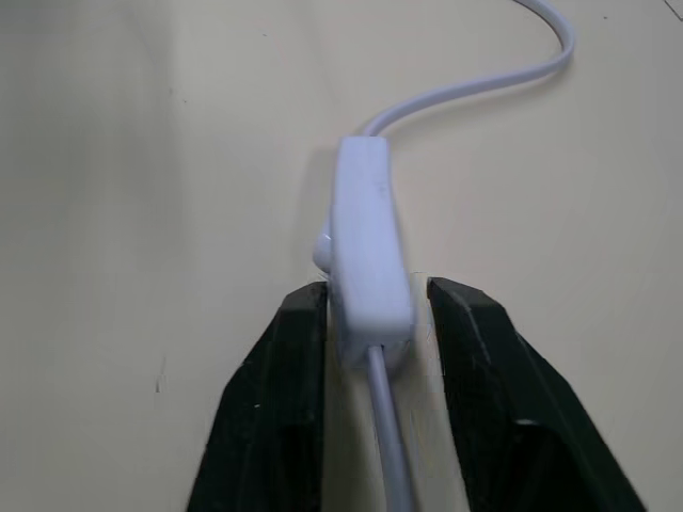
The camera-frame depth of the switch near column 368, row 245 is 9cm.
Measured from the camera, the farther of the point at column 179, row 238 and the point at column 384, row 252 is the point at column 179, row 238.
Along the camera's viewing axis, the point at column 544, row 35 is 19cm out.
